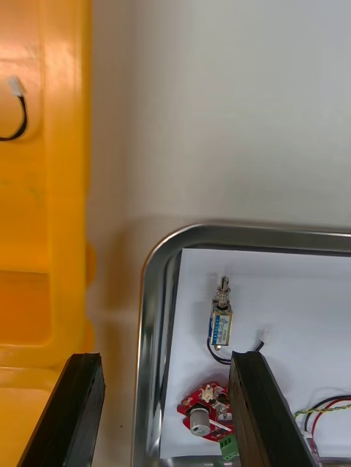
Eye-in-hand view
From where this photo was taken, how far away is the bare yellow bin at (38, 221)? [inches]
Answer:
8 inches
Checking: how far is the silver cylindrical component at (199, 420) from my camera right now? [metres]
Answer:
0.23 metres
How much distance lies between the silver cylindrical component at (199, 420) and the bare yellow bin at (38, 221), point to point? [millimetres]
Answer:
202 millimetres
